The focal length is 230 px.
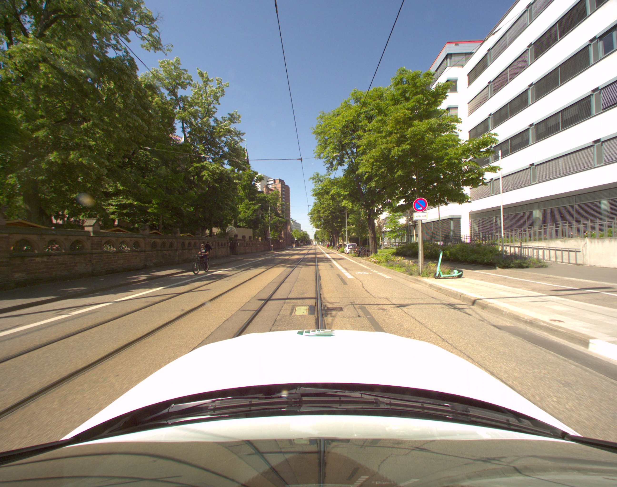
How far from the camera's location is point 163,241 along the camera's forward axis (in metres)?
16.7

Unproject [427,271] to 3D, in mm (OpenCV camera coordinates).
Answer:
(5058, 1296, 10159)

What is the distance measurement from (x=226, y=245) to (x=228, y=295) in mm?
23216

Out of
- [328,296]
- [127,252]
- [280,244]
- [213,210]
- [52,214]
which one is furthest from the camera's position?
[280,244]

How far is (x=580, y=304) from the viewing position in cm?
508

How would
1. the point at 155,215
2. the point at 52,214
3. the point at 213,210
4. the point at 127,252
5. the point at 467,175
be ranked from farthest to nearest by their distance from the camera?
1. the point at 213,210
2. the point at 155,215
3. the point at 52,214
4. the point at 127,252
5. the point at 467,175

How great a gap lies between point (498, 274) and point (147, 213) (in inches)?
1099

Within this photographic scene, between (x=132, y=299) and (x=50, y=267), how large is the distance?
607 cm

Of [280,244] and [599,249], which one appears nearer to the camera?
[599,249]

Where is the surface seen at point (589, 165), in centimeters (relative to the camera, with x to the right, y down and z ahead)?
(1711, -469, 1424)

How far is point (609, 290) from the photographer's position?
6.09 m

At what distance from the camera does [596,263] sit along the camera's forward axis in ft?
34.6

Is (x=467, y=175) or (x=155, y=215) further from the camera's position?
(x=155, y=215)

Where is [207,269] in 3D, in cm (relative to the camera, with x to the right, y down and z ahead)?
(-651, 164, 1422)

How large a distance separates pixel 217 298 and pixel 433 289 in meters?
6.85

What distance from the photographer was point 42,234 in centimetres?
931

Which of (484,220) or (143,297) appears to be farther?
(484,220)

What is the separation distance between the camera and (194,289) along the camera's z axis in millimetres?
8195

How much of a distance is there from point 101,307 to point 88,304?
88 centimetres

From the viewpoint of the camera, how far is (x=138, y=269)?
1423cm

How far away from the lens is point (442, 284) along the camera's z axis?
26.1ft

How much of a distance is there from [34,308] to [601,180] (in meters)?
26.6

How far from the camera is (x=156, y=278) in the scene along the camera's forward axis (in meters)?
12.2
